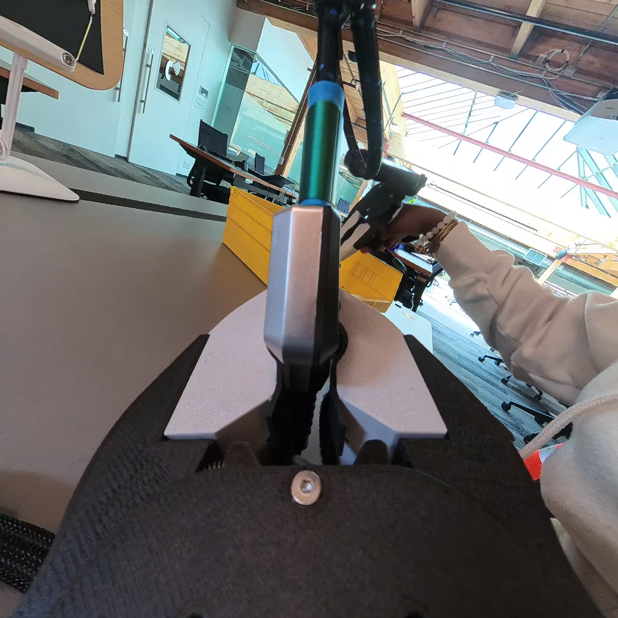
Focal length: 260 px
Report the depth value at the spot at pixel (273,457).

roughly 0.1 metres

Estimate depth: the spot at pixel (66,272).

roughly 0.2 metres

Range to the spot at pixel (426,285)?

roughly 2.0 metres

Measure how far the spot at pixel (130,81) and the spot at pixel (508,412) are from each other.

roughly 6.2 metres

Depth-wise, which is further back, the spot at pixel (489,121) or the spot at pixel (615,107)?

the spot at pixel (489,121)

Can you tell how far the spot at pixel (508,412) is from the camera?

roughly 2.3 metres

Range to the spot at pixel (130,81)?

roughly 3.7 metres

Estimate the true distance between the spot at pixel (426,285) and the spot at pixel (66,272).

roughly 2.1 metres

